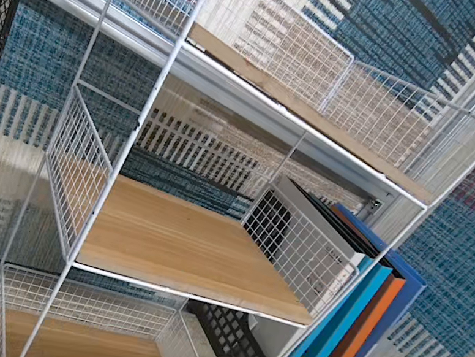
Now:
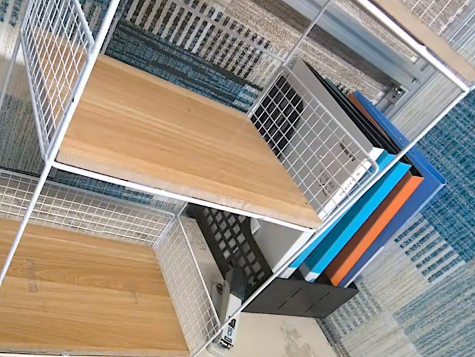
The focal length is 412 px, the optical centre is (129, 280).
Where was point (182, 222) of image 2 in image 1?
[183, 318]
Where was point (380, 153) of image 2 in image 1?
[362, 258]
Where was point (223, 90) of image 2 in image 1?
[217, 200]
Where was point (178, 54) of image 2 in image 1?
[177, 171]
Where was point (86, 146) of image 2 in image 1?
[102, 249]
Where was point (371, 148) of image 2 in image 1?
[353, 253]
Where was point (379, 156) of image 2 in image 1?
[361, 261]
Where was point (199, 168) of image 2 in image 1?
[199, 269]
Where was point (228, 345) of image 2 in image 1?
out of view
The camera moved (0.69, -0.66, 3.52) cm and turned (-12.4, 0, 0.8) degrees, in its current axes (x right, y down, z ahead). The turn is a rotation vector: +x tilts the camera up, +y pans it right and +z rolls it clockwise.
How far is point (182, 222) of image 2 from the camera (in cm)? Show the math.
Match in image 1: (183, 318)
Lens distortion: small
Without the rotation = (183, 318) rotated by (12.4, 0, -0.8) degrees = (183, 228)
Shift in y = 228 − 222 = 6 px, too small to triangulate
Estimated depth ≈ 81.6 cm
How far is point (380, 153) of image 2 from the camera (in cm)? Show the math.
Match in image 1: (362, 258)
Lens distortion: small, but non-square pixels can throw off triangulation
Estimated depth ≈ 54.5 cm
